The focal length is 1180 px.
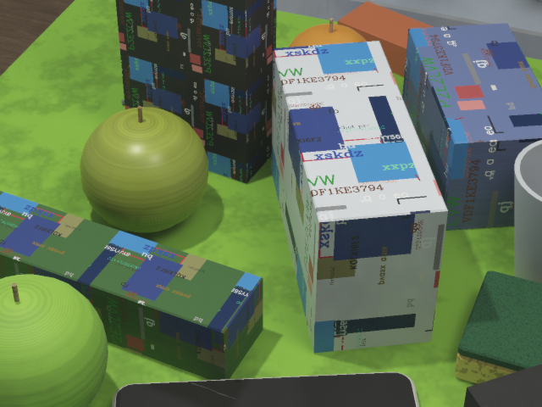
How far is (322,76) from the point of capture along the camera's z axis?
68.7 centimetres

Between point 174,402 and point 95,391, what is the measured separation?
44 mm

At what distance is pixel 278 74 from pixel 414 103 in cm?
12.5

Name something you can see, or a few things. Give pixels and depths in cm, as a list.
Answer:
- box [472,116]: 70.4 cm

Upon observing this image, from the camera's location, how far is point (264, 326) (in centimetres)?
66.2

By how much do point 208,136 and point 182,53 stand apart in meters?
0.059

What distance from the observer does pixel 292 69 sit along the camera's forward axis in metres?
0.693

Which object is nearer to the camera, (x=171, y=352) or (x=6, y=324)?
(x=6, y=324)

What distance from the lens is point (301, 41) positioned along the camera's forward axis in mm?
795

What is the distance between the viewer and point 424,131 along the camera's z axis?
75.6 centimetres

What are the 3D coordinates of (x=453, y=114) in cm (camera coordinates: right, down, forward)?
(10.9, -5.3, 70.5)

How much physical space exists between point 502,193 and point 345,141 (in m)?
0.128

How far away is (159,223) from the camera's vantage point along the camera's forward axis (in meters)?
0.696

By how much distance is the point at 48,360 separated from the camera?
1.831 ft

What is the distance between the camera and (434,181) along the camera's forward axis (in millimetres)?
611

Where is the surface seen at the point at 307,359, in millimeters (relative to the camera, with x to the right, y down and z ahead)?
(20, 85, 643)
